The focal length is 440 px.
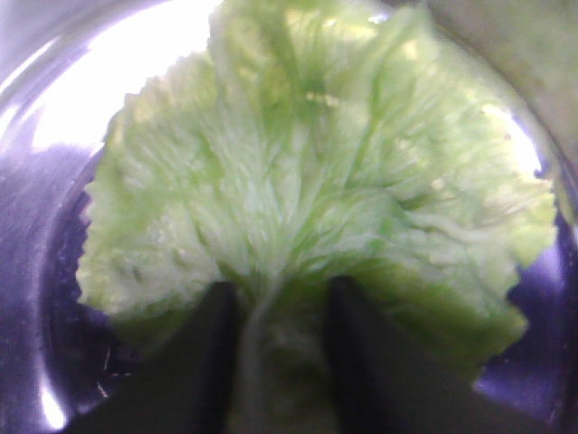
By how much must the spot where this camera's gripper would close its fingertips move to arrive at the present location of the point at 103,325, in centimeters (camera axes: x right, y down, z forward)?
(-4.8, 0.5, 0.3)

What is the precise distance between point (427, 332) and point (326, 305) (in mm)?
25

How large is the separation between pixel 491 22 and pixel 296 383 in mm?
99

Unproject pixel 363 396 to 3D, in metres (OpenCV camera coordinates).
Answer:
(0.015, 0.035, 0.080)

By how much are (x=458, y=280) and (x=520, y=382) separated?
3.9 centimetres

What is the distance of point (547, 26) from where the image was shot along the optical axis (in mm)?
106

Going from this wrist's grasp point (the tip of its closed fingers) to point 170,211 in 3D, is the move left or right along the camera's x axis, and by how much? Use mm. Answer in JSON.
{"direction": "left", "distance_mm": 27}

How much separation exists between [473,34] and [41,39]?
113 mm

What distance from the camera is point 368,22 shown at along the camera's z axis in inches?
4.29

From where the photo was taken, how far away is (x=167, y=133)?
108 mm

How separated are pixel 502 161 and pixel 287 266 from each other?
5.8cm

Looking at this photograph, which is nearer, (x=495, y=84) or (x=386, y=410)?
(x=386, y=410)

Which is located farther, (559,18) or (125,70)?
(125,70)

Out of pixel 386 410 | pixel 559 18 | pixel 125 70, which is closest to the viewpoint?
pixel 386 410

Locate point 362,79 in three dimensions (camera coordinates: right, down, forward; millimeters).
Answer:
(20, -28, 105)

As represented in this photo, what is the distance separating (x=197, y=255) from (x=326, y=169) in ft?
0.12

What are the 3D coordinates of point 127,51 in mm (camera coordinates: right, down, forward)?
(-41, -40, 123)

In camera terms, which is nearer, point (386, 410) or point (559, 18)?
point (386, 410)

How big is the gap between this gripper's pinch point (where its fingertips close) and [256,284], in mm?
15

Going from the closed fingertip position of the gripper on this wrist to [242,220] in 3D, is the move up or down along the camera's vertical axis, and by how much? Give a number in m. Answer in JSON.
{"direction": "up", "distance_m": 0.025}

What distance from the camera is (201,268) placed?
11.1cm

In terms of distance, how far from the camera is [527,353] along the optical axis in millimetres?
121

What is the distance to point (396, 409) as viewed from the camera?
64 mm

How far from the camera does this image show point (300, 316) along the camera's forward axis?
111 millimetres

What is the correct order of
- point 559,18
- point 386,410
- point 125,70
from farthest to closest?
point 125,70, point 559,18, point 386,410

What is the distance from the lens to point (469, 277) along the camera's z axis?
108 mm

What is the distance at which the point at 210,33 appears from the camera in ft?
0.35
